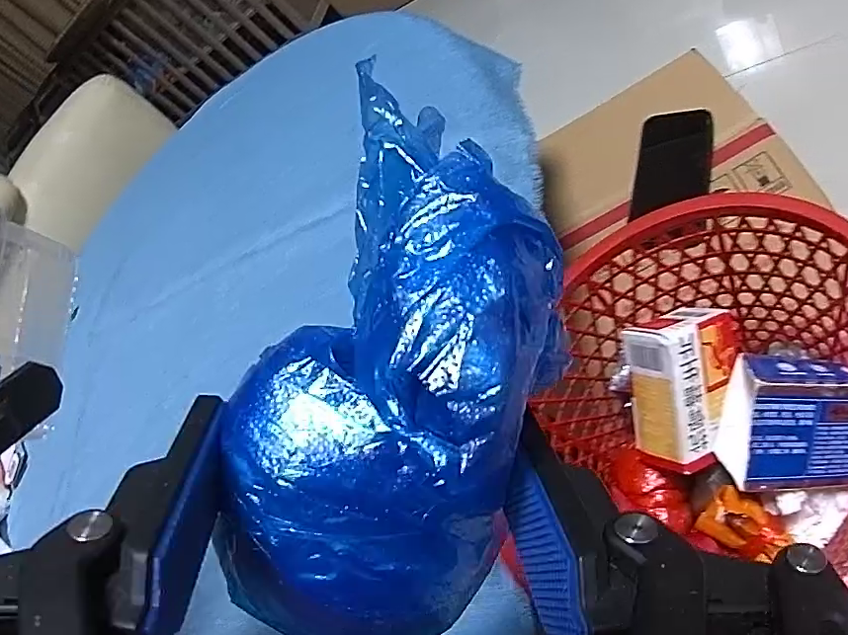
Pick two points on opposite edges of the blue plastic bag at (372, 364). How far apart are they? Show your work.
Actual span: about 4.5 cm
Opposite edges: (291, 333), (520, 421)
Span in pixels = sqrt((520 - 291)^2 + (421 - 333)^2) = 245 px
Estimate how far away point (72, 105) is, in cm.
114.7
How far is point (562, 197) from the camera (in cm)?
53.5
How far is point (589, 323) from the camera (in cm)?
34.1
